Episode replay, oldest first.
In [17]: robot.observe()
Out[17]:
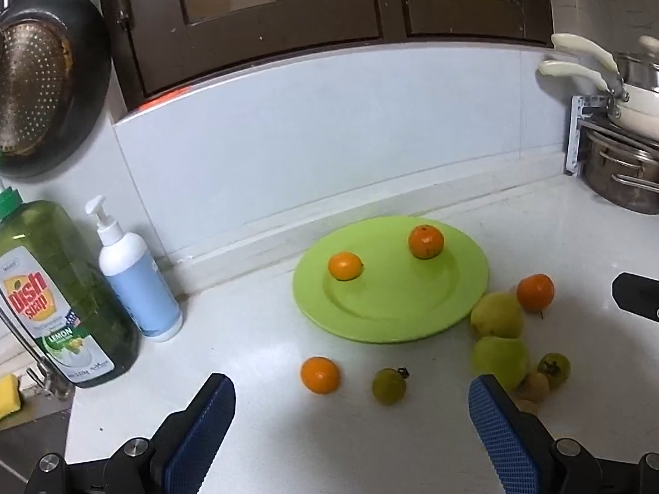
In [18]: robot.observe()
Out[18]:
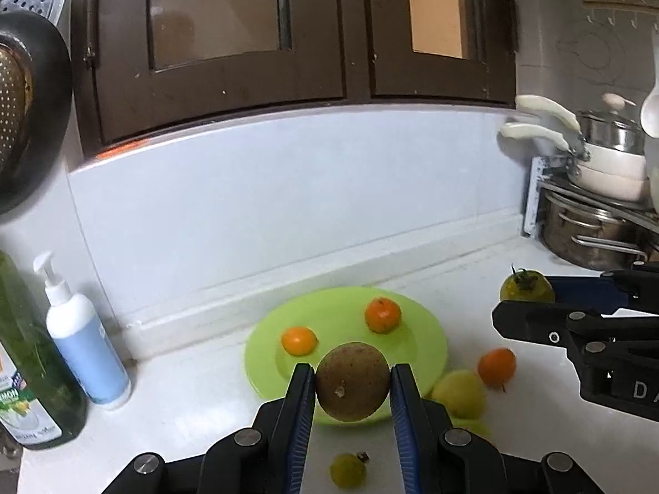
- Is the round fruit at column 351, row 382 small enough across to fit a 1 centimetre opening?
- No
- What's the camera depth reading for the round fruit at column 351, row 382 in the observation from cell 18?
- ~10.6 centimetres
